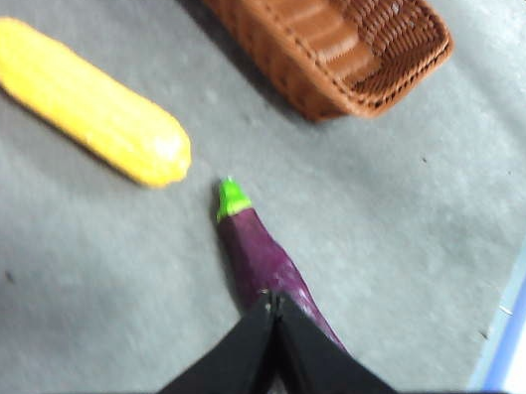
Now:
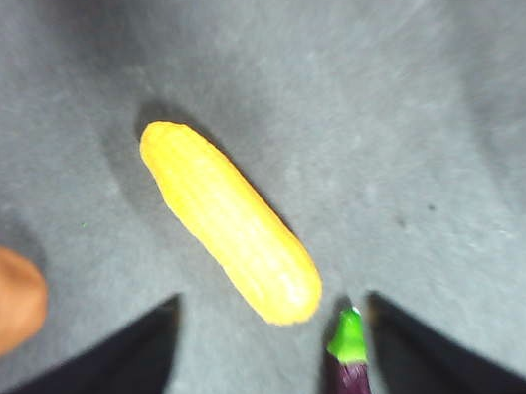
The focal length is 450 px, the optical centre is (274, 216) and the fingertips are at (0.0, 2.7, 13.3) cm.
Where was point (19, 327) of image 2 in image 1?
out of view
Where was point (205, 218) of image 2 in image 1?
[54, 87]
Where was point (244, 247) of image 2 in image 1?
[101, 107]
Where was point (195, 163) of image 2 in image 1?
[33, 42]
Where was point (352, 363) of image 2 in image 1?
[241, 210]
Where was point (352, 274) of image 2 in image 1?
[218, 160]
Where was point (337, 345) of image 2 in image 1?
[224, 206]
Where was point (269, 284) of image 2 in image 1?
[138, 132]
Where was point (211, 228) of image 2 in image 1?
[62, 96]
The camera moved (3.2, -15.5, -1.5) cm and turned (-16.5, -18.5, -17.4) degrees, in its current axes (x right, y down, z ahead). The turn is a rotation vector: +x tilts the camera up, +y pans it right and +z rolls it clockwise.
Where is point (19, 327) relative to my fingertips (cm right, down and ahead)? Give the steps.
Match in image 1: out of view, so can't triangulate
Estimated depth ≈ 21.4 cm
Right of the camera = (x − centre x) × depth / focal length = (19 − 274) × 21.4 / 450 = -12.1 cm
Down from the camera = (y − centre y) × depth / focal length = (327 − 216) × 21.4 / 450 = 5.3 cm
From the fingertips = (right, down, depth) − fingertips = (-12.1, 5.3, 21.4) − (0.0, 2.7, 13.3) = (-12.1, 2.6, 8.1) cm
Between the fingers? no
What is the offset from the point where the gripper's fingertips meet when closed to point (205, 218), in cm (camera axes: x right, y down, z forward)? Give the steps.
Match in image 1: (54, 87)
Lens distortion: small
Without the rotation = (54, 87) rotated by (16.5, 18.5, 17.4) degrees = (264, -95)
Parallax in y = -95 − 218 = -313 px
Pixels from centre = -95 − 216 = -311 px
Depth = (focal length × move down − pixels from centre × move ahead) / parallax = (450 × (-15.5) − (-311) × (-1.5)) / (-313) = (-6975 − 466.5) / (-313) = -7441.5 / (-313) = 23.8 cm
Right of the camera = (x − centre x) × depth / focal length = (205 − 274) × 23.8 / 450 = -3.6 cm
Down from the camera = (y − centre y) × depth / focal length = (218 − 216) × 23.8 / 450 = 0.1 cm
From the fingertips = (right, down, depth) − fingertips = (-3.6, 0.1, 23.8) − (0.0, 2.7, 13.3) = (-3.6, -2.6, 10.5) cm
Between the fingers? no
